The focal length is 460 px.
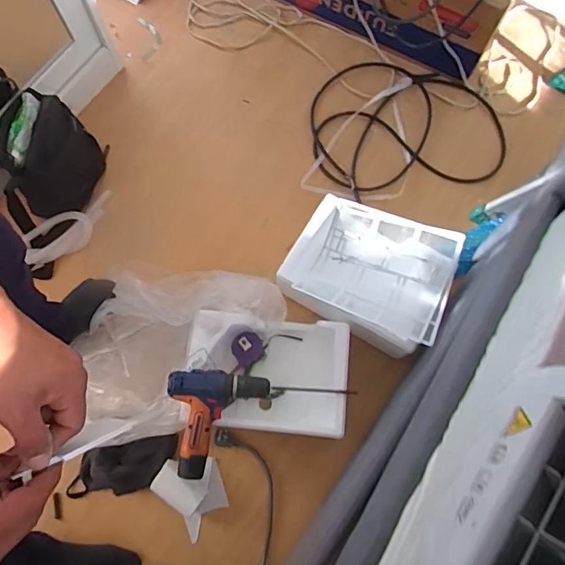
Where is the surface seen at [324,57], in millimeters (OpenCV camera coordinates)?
(119, -643, 1321)

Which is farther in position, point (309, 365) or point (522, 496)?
point (309, 365)

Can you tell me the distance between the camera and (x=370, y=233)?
1.048 metres

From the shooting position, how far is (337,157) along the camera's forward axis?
3.985 ft

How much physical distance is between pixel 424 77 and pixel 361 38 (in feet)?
0.697

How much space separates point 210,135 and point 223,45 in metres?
0.292

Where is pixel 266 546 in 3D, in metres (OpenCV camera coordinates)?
(-0.033, 0.542, 0.947)

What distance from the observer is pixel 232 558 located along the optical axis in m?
0.950

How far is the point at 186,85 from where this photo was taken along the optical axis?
1.304 m

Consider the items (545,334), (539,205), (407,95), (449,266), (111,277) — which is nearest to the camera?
(545,334)

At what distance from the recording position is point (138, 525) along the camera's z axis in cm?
98.0

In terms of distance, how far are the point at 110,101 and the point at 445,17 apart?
907mm

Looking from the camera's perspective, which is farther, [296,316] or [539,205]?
[296,316]

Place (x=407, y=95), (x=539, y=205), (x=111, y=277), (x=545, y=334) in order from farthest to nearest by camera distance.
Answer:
(x=407, y=95)
(x=111, y=277)
(x=539, y=205)
(x=545, y=334)

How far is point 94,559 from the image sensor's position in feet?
2.955

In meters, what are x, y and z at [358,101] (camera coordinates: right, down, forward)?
(0.206, -0.496, 1.261)

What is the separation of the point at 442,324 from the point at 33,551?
90.2 cm

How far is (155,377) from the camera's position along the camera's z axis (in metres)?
1.012

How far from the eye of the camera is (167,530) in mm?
979

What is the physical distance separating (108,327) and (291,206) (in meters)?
0.525

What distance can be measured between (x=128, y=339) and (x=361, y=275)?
21.45 inches

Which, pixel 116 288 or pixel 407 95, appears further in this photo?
pixel 407 95

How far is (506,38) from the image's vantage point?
1355mm
